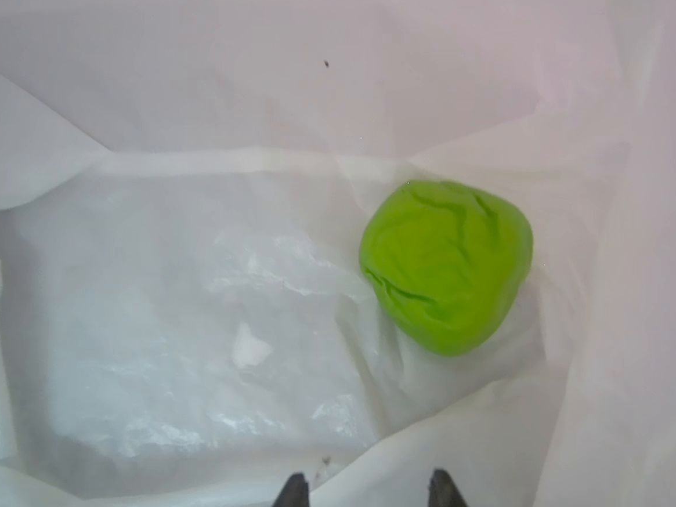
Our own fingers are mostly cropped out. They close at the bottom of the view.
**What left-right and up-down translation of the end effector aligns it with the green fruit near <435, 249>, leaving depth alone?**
right by 3.2 cm, up by 2.0 cm

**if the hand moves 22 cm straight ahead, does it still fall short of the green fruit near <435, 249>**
no

